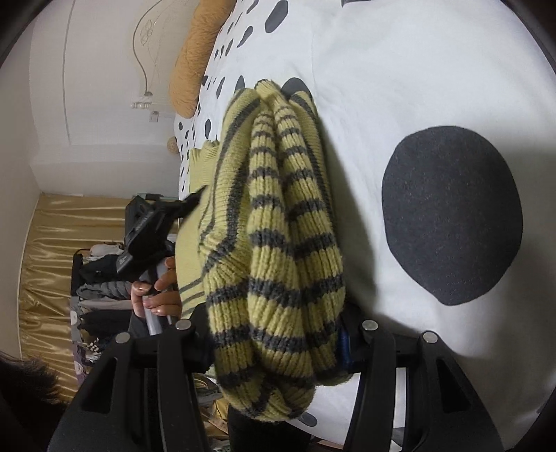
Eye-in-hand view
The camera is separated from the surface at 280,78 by 175 millimetres.
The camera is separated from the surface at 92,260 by 1192 millimetres.
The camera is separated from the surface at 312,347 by 74 millimetres.
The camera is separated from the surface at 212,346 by 71 millimetres.
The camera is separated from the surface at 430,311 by 65 millimetres.
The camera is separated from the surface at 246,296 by 79 millimetres.
